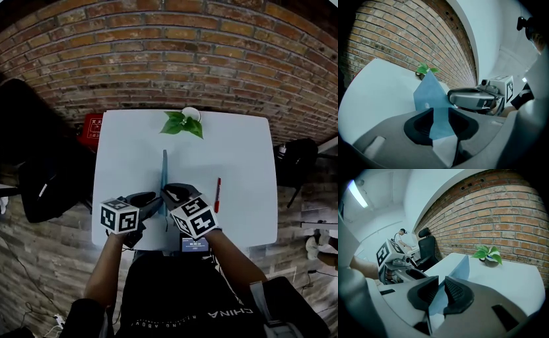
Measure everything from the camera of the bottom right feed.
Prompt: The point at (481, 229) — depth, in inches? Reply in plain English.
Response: In this image, the depth of the point at (481, 229) is roughly 13.5 inches.

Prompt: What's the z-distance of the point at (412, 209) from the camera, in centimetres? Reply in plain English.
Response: The point at (412, 209) sits 93.9 centimetres from the camera.

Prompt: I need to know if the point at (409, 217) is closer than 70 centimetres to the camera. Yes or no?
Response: No

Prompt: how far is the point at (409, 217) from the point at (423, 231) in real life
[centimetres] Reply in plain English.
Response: The Euclidean distance from the point at (423, 231) to the point at (409, 217) measures 100.1 centimetres.

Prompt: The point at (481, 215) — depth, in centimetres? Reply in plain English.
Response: The range from the camera to the point at (481, 215) is 29.2 centimetres.

